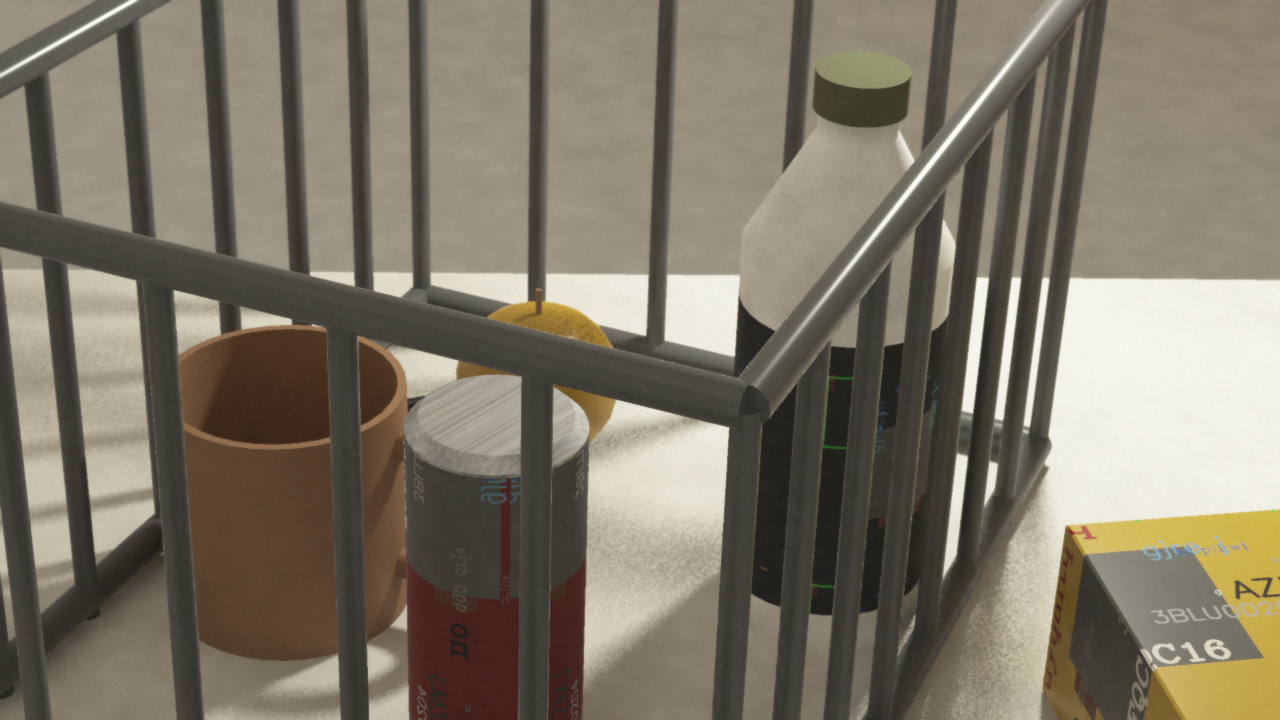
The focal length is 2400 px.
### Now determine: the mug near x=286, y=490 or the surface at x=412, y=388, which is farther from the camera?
the surface at x=412, y=388

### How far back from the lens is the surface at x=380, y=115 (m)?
roughly 2.768 metres

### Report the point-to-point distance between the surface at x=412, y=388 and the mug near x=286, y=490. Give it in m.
roughly 0.196 metres

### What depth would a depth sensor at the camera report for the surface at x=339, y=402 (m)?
roughly 0.598 metres

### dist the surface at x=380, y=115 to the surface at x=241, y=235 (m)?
roughly 0.337 metres

